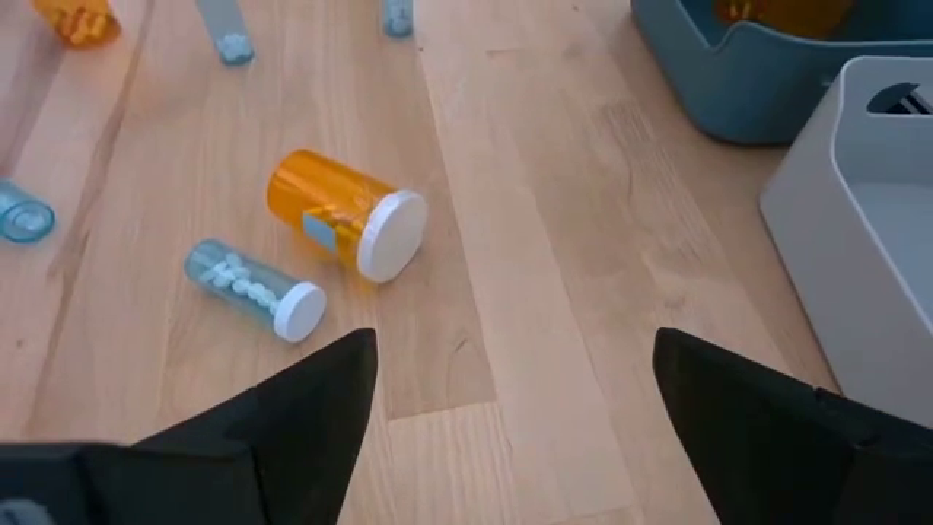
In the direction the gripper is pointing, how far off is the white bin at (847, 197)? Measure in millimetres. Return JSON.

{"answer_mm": 108}

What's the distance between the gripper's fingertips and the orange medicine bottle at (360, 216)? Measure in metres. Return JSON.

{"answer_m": 0.12}

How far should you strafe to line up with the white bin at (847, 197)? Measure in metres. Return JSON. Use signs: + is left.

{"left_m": -0.16}

